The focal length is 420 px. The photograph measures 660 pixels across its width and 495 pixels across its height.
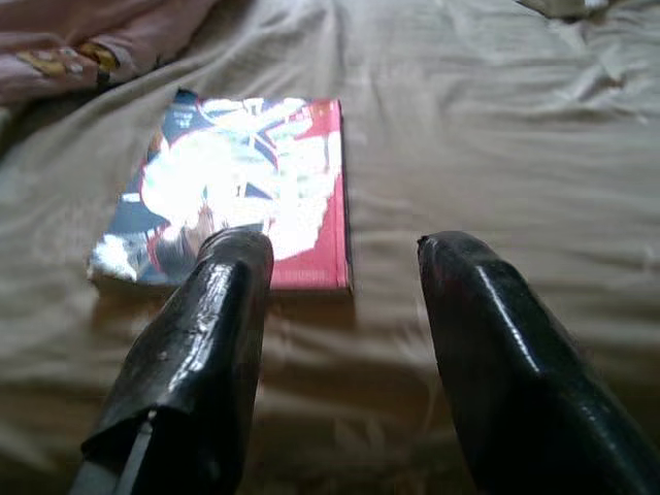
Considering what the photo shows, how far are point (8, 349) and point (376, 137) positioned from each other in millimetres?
299

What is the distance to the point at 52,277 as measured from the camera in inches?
9.92

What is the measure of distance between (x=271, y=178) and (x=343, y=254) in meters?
0.089

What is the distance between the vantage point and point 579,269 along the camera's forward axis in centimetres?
27.9

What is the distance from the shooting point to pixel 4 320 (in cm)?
23.5

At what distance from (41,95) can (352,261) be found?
1.009ft

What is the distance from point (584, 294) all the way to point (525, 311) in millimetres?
244

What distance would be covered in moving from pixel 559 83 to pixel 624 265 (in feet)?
0.885

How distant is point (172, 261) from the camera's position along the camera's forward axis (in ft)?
0.822

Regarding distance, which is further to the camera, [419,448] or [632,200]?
[632,200]

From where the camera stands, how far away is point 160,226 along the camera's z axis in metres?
0.267

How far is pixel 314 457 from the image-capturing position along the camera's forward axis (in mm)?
234

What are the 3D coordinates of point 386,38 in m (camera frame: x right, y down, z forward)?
(0.067, -0.256, 0.512)

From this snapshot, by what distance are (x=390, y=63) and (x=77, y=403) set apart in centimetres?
43.1

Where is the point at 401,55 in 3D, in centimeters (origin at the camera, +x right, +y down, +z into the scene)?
(8.2, -22.3, 48.5)

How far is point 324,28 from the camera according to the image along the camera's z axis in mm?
511

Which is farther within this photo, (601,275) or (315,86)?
(315,86)

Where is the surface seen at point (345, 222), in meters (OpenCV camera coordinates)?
(0.010, -0.016, 0.288)

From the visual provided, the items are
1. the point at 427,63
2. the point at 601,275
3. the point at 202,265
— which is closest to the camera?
the point at 202,265

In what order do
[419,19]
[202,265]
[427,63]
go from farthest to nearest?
[419,19]
[427,63]
[202,265]

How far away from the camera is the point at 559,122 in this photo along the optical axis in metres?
0.404

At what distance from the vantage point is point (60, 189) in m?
0.306

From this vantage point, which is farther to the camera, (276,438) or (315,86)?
(315,86)
